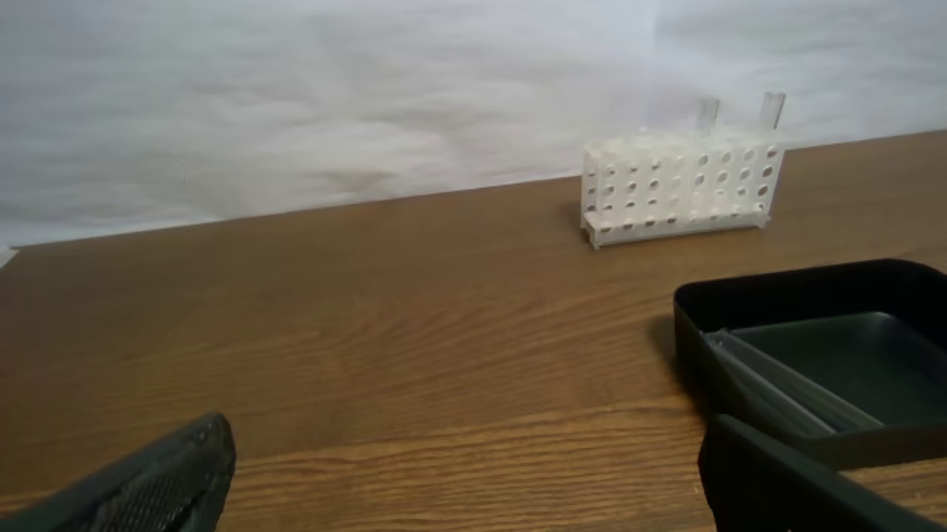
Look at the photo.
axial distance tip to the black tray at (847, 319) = 23.2 cm
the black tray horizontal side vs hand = right
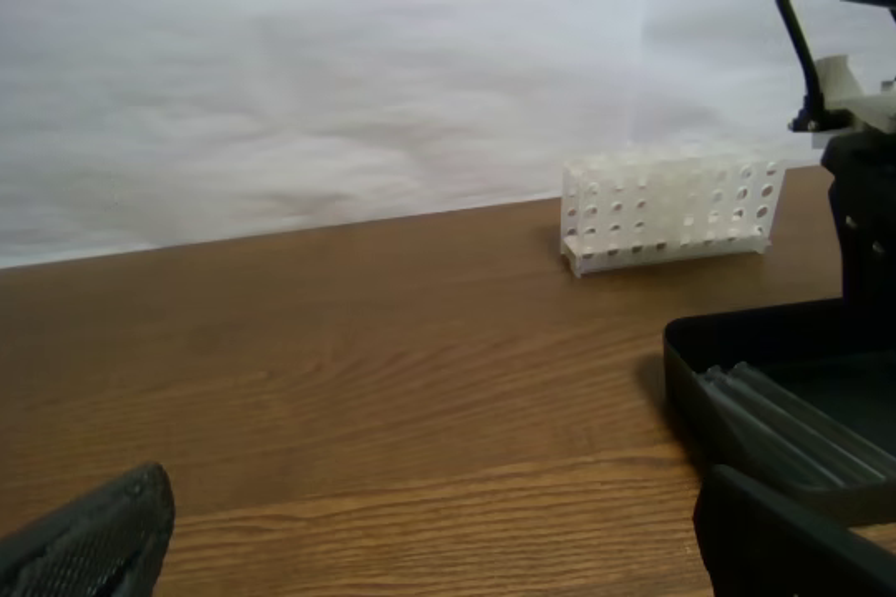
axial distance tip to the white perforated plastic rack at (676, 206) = 37.6 cm
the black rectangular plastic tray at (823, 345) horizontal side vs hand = right
